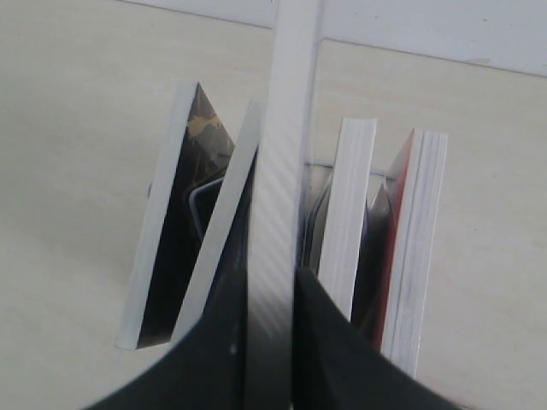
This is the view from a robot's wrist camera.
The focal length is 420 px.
[INFO] depth reading for pixel (494, 335): 371mm
[INFO] pixel (242, 15) ↔ pixel (501, 243) distance: 370mm
[INFO] pixel (242, 15) distance from lens: 500mm
[INFO] camera-to-pixel (509, 66) distance: 433mm
[INFO] pixel (501, 243) or pixel (160, 219) in front: pixel (160, 219)
